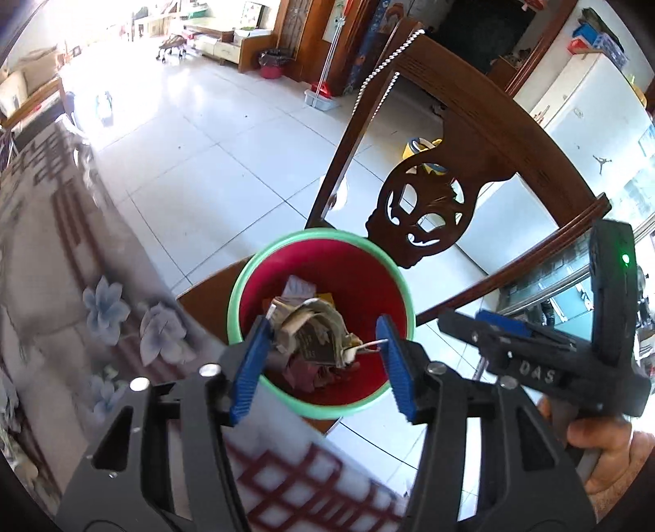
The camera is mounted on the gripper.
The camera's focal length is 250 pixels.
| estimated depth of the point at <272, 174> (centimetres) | 127.5 |
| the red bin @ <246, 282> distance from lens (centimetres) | 29.1 |
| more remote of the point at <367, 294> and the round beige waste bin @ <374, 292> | not in frame |
